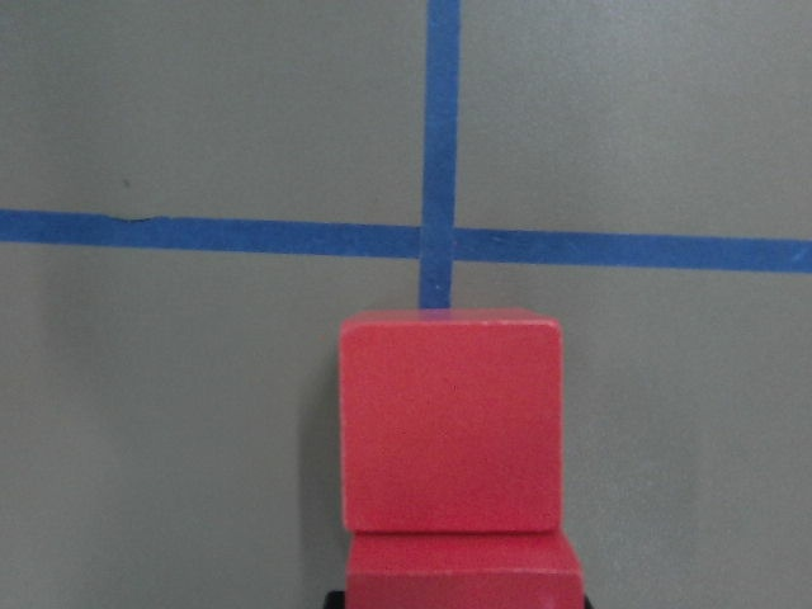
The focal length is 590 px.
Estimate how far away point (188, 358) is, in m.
0.185
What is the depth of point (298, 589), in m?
0.189
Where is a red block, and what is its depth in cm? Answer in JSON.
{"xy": [452, 392], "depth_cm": 13.4}
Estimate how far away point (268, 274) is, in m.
0.183
